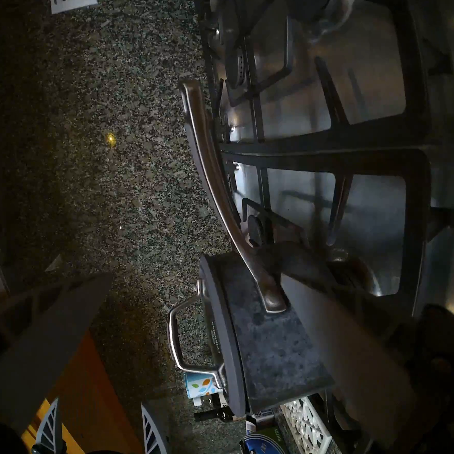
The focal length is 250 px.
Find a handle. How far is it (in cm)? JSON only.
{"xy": [191, 93], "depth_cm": 13.8}
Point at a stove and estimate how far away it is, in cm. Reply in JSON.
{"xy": [358, 122], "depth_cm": 14.7}
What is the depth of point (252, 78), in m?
0.30
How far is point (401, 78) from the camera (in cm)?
10.7
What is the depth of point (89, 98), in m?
0.55
